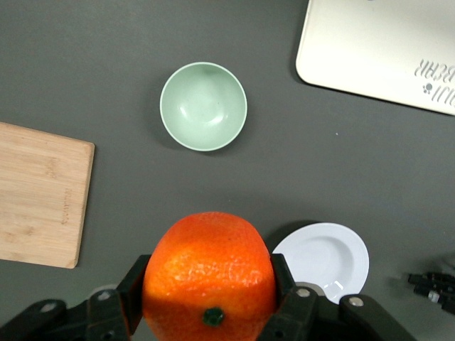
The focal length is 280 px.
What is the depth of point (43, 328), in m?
0.094
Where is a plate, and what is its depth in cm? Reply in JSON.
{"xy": [325, 255], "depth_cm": 57.2}
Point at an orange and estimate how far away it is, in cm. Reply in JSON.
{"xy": [209, 287], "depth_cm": 11.3}
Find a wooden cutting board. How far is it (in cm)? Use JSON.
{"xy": [45, 166], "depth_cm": 45.6}
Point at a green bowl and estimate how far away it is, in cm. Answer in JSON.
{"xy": [202, 101], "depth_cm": 47.0}
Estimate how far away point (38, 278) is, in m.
0.514
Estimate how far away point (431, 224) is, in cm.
59.8
